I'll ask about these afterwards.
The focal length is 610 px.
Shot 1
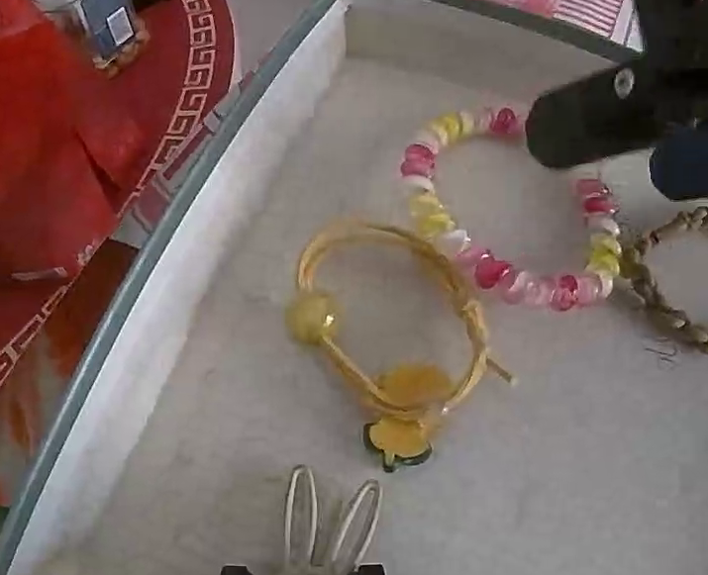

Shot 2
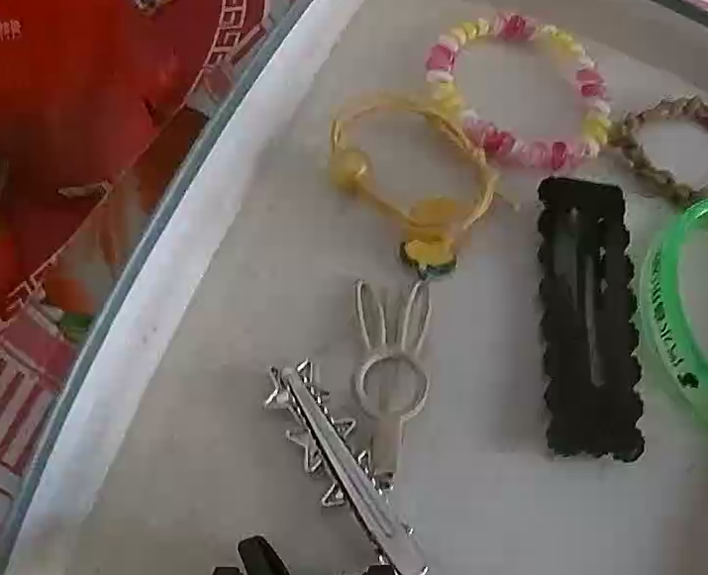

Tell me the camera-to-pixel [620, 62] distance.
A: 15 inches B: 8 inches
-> B: 8 inches
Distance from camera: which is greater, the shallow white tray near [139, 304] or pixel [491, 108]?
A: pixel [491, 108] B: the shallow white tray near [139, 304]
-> A: pixel [491, 108]
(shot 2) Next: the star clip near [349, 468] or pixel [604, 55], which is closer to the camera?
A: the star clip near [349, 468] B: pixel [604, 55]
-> A: the star clip near [349, 468]
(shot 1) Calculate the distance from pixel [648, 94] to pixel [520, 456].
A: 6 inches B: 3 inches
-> B: 3 inches
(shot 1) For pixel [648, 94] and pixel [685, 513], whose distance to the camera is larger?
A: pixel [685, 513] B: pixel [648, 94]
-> A: pixel [685, 513]
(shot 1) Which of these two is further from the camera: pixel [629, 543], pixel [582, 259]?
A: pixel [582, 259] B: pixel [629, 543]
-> A: pixel [582, 259]
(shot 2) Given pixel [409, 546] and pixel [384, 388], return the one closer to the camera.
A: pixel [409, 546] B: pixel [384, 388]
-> A: pixel [409, 546]
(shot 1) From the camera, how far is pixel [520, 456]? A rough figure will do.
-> 5 inches
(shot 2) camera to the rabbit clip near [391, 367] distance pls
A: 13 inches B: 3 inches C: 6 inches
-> C: 6 inches
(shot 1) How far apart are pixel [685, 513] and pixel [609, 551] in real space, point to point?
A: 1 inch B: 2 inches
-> A: 1 inch
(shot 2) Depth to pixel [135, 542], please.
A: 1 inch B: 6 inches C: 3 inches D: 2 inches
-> B: 6 inches
